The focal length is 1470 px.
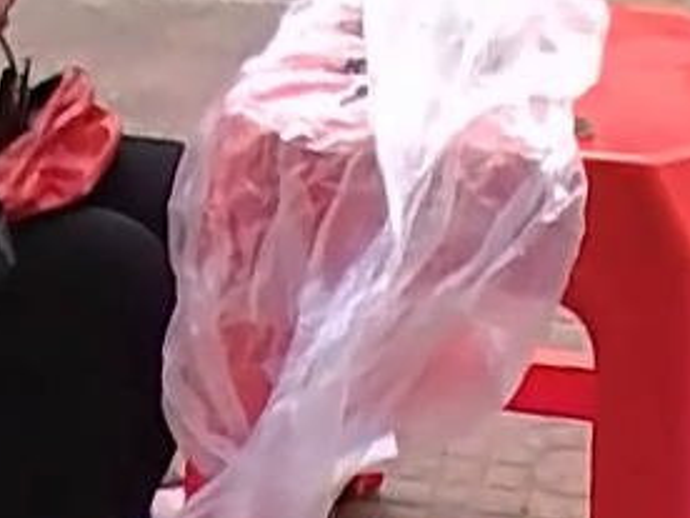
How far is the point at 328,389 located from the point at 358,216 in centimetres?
9.6

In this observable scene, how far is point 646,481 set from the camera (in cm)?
93.0

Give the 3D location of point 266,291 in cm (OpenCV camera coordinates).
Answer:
(-4.6, 1.9, 86.0)

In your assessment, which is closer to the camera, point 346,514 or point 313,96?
point 313,96

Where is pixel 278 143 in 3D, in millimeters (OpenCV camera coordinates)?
(-37, -65, 831)

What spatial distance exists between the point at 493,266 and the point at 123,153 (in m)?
0.349

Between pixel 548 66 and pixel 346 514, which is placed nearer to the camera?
pixel 548 66

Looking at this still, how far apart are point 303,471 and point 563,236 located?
19.8 cm

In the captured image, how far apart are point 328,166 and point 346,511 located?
573 mm

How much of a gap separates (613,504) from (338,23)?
37.3cm

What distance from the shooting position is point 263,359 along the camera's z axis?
86.6 centimetres

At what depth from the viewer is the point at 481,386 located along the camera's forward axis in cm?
81.9

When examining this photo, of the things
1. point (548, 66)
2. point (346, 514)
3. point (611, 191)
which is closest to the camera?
point (611, 191)

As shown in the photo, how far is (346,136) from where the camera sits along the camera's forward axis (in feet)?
2.701

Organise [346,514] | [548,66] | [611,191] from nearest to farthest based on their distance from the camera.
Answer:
[611,191] → [548,66] → [346,514]

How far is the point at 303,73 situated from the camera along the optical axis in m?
0.922

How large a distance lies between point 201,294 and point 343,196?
10.8 centimetres

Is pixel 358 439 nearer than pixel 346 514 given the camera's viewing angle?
Yes

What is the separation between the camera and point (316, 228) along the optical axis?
841 millimetres

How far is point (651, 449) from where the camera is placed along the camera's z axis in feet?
2.989

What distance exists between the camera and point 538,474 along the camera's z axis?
4.687 ft

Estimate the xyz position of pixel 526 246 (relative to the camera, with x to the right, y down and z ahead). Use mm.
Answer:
(100, -7, 809)

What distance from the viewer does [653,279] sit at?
800 millimetres
